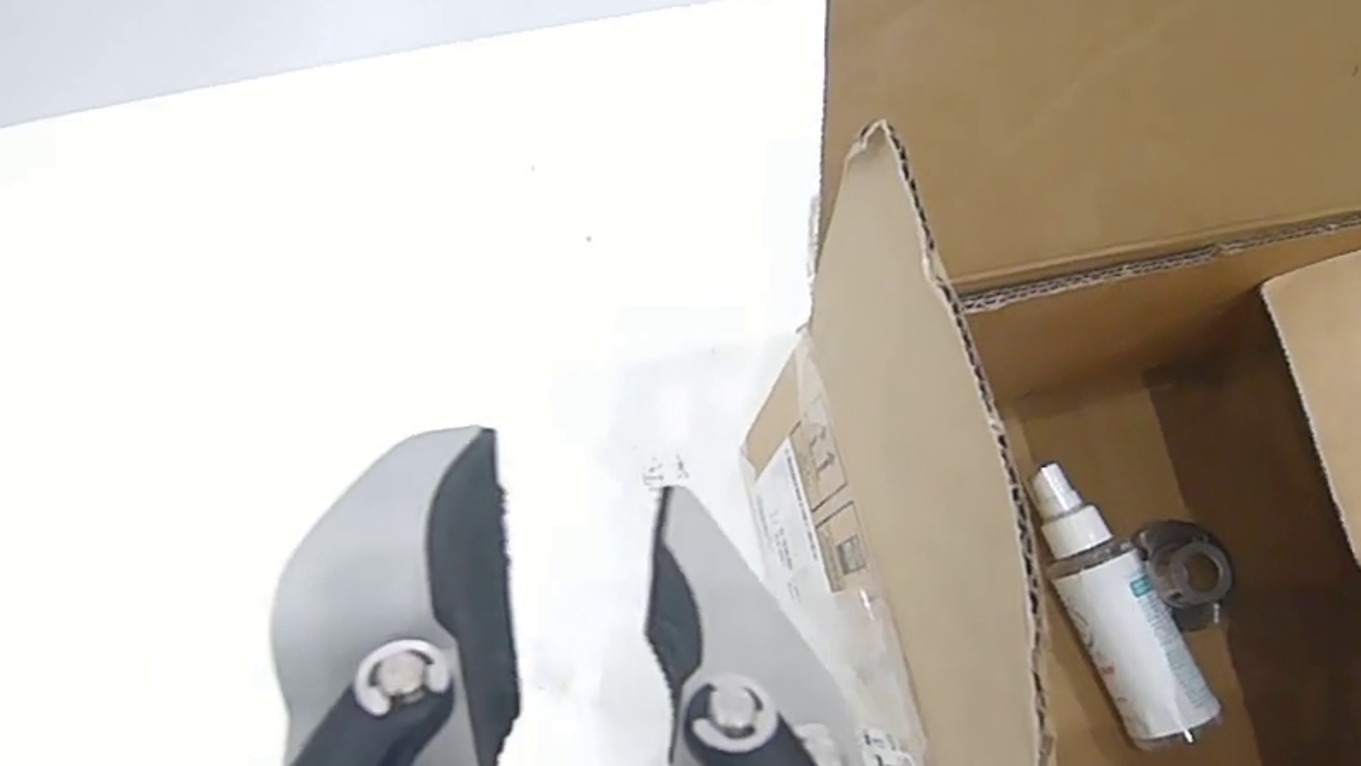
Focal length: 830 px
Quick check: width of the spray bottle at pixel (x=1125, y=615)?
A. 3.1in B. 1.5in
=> B. 1.5in
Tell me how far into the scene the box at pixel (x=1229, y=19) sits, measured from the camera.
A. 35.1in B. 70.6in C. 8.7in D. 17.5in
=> C. 8.7in
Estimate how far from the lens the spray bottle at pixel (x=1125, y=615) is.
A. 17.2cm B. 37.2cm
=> B. 37.2cm
